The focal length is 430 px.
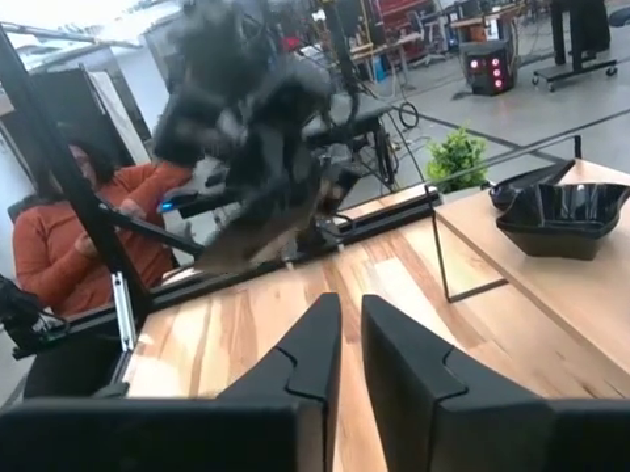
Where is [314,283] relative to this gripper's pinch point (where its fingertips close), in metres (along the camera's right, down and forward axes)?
(-0.011, 0.064, 0.642)

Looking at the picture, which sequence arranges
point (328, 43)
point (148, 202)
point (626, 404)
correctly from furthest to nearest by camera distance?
point (328, 43), point (148, 202), point (626, 404)

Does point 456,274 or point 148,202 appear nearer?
point 456,274

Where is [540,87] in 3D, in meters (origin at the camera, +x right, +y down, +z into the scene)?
(2.362, -1.566, 4.522)

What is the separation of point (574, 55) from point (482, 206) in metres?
4.795

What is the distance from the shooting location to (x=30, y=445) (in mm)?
37

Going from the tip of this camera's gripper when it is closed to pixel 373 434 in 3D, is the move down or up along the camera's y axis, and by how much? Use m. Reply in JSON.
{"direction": "down", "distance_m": 0.189}

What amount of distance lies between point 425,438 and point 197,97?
0.314m

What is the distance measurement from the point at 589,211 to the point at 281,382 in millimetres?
412

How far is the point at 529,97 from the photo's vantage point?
4.305 metres

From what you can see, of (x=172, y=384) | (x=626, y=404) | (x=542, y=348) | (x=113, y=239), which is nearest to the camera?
(x=626, y=404)

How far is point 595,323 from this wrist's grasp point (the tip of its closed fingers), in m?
0.271

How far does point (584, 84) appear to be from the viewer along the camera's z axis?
13.667ft

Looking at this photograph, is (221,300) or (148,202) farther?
(148,202)

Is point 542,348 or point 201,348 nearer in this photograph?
point 542,348

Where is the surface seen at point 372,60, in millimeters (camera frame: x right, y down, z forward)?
(640, -1976, 4851)

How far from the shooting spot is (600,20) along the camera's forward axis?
4198mm

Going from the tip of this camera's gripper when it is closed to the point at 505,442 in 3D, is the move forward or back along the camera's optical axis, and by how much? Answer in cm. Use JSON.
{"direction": "back", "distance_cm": 6.6}

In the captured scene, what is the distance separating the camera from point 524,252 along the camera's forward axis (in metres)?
0.394

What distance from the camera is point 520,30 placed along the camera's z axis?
4.846 meters

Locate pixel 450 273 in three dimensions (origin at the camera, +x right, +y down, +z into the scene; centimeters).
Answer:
(20.9, 5.8, 66.4)

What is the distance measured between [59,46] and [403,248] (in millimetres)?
4454

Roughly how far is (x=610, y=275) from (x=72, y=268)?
50.41 inches

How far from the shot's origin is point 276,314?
0.700 m

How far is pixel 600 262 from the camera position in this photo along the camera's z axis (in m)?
0.357

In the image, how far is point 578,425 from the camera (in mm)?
36

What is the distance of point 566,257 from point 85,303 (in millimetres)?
1253
